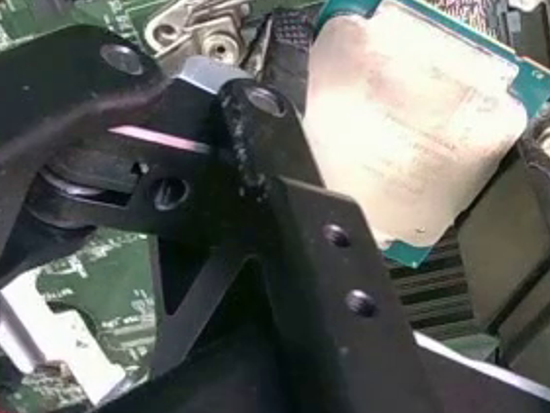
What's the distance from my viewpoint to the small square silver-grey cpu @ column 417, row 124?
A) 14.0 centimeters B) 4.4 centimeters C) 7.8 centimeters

A) 14.0 centimeters

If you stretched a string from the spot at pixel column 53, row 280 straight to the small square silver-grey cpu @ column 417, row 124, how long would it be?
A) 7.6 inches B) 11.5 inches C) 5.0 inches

C) 5.0 inches

